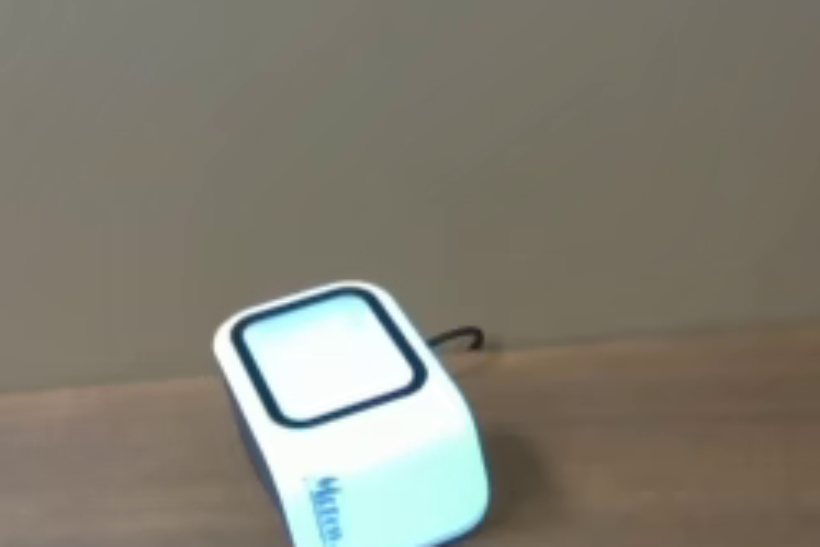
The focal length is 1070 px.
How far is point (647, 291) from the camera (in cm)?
60.9
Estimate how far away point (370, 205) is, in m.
0.615
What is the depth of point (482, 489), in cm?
45.9
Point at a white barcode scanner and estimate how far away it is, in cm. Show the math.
Pixel: (357, 426)
Opposite edges: (254, 459), (455, 386)
Span in the image = sqrt((455 - 254)^2 + (459 - 386)^2) = 214 px
Actual span ≈ 9.0 cm
Depth = focal length * actual span / span in the image = 1070 * 9.0 / 214 = 45.0 cm
